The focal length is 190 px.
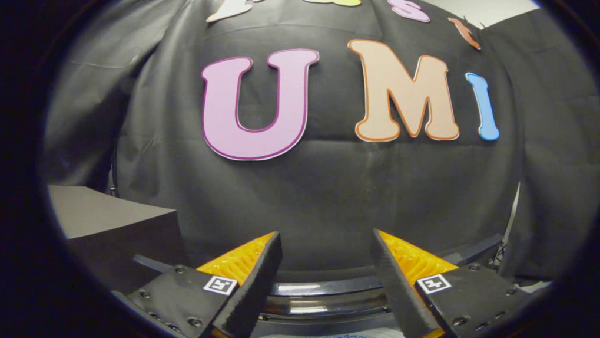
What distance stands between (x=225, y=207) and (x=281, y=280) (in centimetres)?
25.1

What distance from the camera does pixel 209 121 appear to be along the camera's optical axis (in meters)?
0.407

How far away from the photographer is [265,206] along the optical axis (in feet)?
1.352

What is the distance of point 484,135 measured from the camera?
40.4cm

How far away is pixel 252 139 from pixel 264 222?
20.9 cm

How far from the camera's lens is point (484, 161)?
15.95 inches

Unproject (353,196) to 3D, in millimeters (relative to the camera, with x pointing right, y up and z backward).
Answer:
(116, -71, -408)

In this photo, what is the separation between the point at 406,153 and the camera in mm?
403

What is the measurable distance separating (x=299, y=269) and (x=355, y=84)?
1.723ft

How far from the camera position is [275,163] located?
1.339 feet

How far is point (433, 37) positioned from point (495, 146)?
50.9 cm

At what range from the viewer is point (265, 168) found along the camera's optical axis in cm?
40.9

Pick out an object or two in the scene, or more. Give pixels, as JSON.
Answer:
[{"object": "washing machine", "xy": [327, 299]}]

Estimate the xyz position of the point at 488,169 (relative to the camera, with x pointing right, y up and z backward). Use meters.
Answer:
(0.607, -0.013, -0.405)

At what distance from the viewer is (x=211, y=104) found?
40.5 cm
